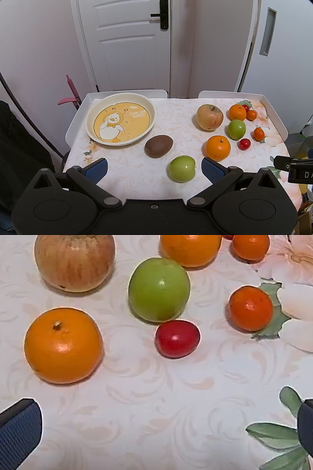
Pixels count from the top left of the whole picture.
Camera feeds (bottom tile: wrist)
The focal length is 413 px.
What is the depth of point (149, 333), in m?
0.358
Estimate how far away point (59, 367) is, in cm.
30.0
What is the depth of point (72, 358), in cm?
30.0
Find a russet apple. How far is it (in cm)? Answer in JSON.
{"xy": [74, 251], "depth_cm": 33.9}
